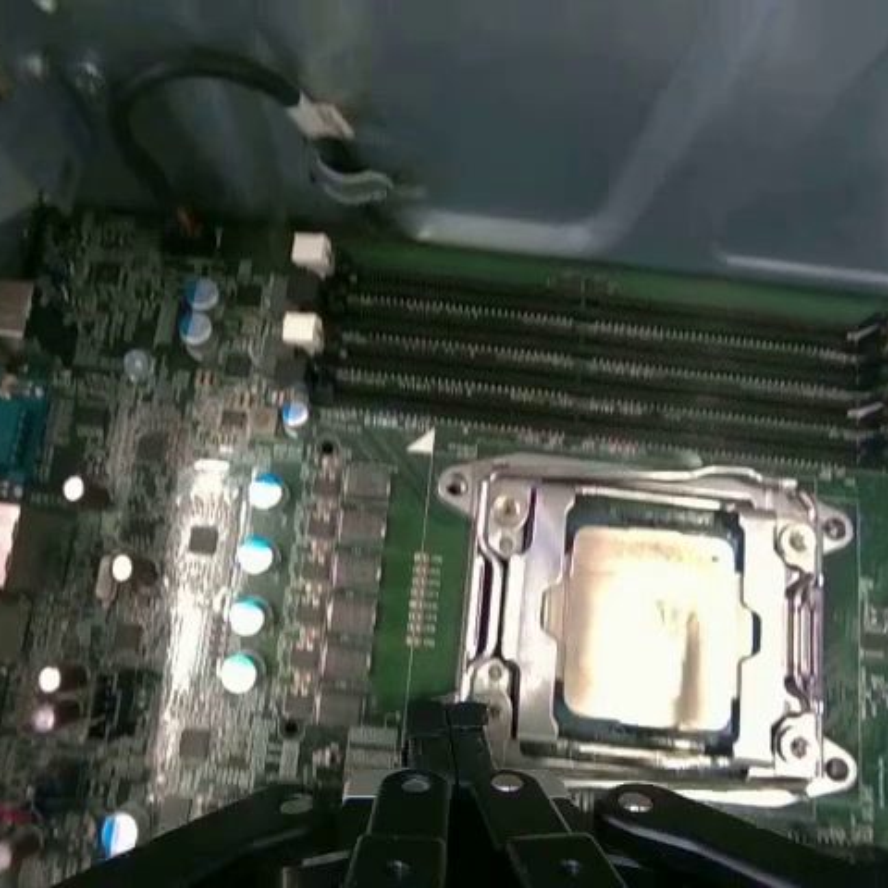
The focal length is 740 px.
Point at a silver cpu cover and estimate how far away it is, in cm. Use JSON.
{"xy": [646, 602], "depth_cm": 16.8}
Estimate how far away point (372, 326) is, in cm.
18.4
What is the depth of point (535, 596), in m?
0.168
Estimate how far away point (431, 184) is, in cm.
17.6
